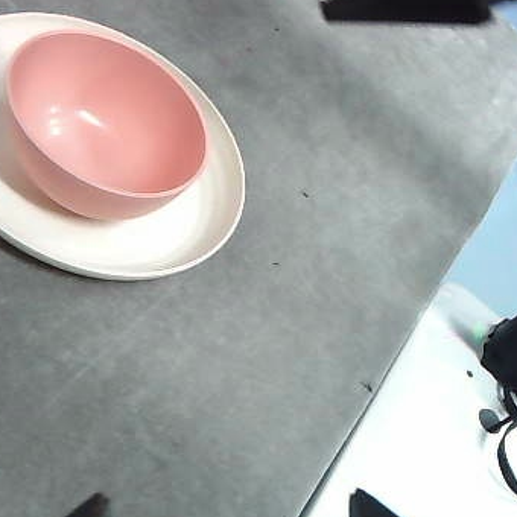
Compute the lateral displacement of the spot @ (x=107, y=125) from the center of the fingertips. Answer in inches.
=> 3.3 left
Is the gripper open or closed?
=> Open, with its tips apart.
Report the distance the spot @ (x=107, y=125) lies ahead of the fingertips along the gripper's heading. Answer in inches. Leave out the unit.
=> 14.6
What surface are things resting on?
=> They are on a gray tabletop with a few small dark marks.
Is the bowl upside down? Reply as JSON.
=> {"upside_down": false, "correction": "The bowl is upright, with its open side facing up."}
